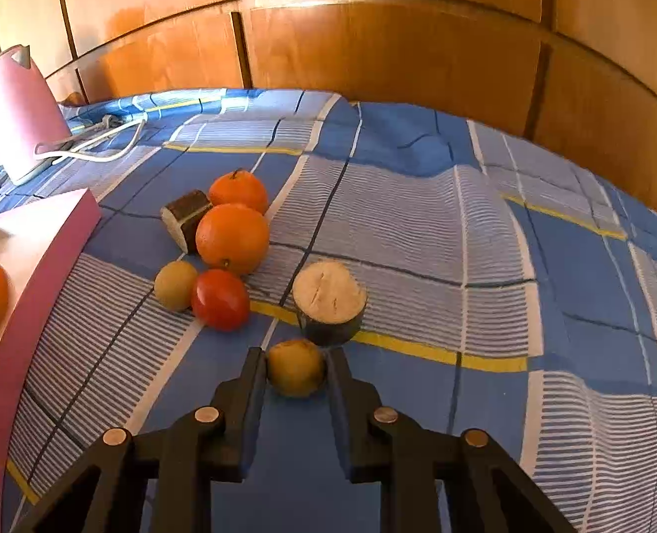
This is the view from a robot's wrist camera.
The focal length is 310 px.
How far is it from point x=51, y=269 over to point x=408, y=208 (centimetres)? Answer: I get 25.2 cm.
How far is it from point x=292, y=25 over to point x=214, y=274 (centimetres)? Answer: I get 34.8 cm.
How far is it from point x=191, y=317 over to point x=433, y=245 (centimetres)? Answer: I get 14.9 cm.
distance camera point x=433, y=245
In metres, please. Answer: The camera is 0.185 m from point x=433, y=245.
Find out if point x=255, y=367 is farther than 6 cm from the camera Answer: Yep.
